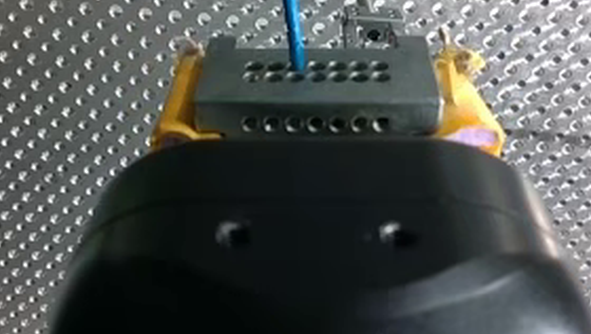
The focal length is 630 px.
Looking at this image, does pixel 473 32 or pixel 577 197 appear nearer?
pixel 473 32

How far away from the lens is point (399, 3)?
0.430 meters

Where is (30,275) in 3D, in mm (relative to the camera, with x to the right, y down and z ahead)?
(-232, 95, 559)

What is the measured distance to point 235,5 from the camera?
0.430 metres

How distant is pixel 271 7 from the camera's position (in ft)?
1.415

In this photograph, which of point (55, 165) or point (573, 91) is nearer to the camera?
point (573, 91)

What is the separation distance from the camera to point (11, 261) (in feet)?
1.805

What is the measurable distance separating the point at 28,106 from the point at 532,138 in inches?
15.03

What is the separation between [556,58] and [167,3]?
10.91 inches

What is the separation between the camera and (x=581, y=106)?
47.1 cm

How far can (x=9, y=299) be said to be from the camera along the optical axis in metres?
0.573

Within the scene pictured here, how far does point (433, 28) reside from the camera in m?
0.439

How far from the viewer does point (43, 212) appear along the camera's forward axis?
52.2 cm

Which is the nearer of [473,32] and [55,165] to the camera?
[473,32]

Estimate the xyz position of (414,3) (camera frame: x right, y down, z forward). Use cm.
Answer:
(8.2, -11.2, 43.0)

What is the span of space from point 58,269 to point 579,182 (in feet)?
1.451

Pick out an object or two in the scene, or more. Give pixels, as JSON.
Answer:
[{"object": "grey connector", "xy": [313, 96]}, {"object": "clip post", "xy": [368, 20]}]

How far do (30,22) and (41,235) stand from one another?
189 millimetres
